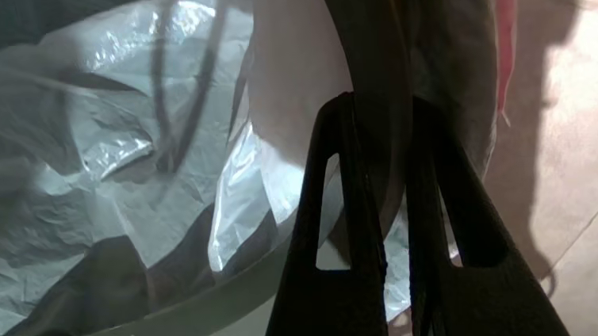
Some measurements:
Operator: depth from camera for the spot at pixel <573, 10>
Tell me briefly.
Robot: The depth of the spot at pixel <573, 10> is 14.6 in.
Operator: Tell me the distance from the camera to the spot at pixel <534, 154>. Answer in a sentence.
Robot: The image puts the spot at pixel <534, 154> at a depth of 18.6 in.
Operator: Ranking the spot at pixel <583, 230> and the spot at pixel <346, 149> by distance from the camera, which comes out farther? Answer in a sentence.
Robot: Of the spot at pixel <583, 230> and the spot at pixel <346, 149>, the more remote from the camera is the spot at pixel <583, 230>.
